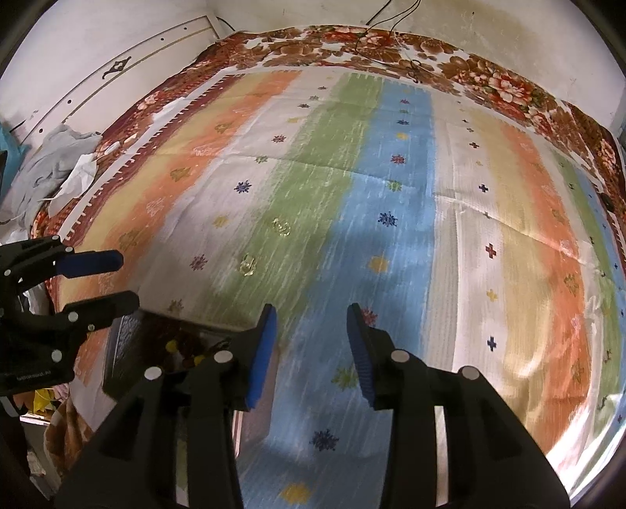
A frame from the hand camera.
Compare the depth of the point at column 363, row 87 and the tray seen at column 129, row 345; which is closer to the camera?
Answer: the tray seen at column 129, row 345
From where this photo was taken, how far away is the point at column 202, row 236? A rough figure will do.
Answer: 0.27 m
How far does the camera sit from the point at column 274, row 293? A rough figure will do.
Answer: 0.23 m
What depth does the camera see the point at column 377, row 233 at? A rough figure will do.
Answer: 0.26 m
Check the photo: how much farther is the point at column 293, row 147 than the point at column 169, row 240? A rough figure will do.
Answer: 0.07 m
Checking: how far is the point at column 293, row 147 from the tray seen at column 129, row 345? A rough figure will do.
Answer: 0.34 m
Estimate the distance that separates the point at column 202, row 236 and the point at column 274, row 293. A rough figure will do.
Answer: 0.12 m
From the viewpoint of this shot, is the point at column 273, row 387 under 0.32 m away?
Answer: yes
